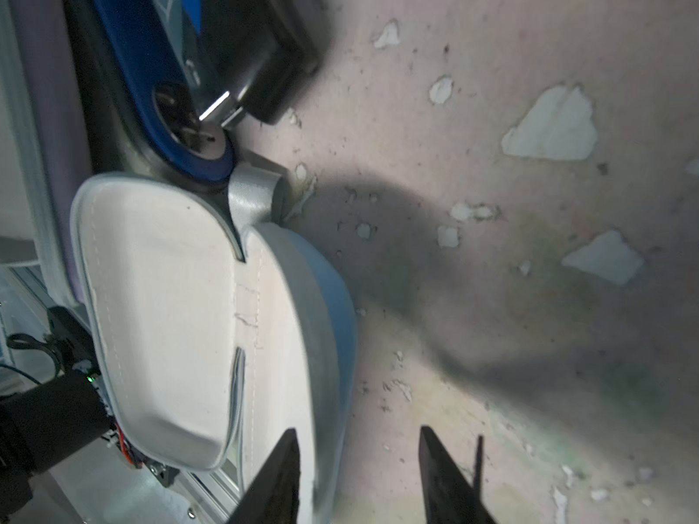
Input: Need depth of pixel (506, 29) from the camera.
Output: 3.1 inches
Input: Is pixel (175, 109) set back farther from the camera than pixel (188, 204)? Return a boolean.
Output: False
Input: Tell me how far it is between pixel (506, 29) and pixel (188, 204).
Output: 4.9 inches
